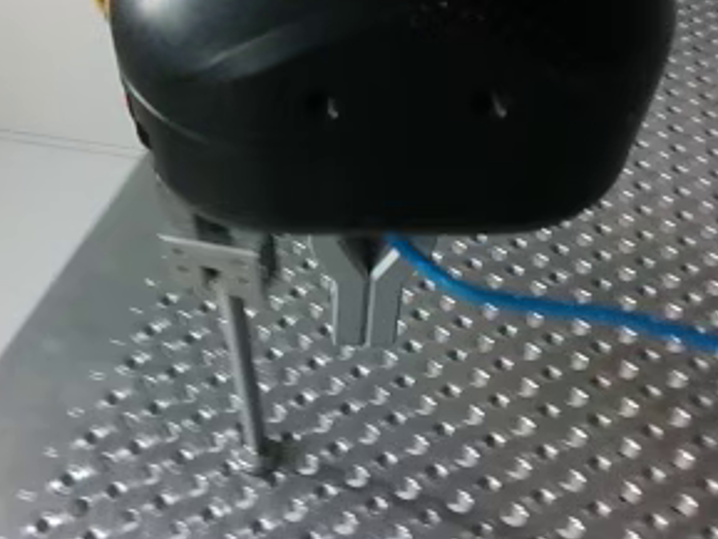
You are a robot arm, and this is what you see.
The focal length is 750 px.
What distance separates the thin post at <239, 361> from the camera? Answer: About 26.0 cm from the camera.
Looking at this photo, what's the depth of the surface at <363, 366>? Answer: That's 33.7 cm.
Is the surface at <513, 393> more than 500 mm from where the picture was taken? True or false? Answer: False.
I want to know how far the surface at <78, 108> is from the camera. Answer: I'd say 153.8 cm.
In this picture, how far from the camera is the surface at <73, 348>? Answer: About 34.2 cm.
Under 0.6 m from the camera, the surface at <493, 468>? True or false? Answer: True.
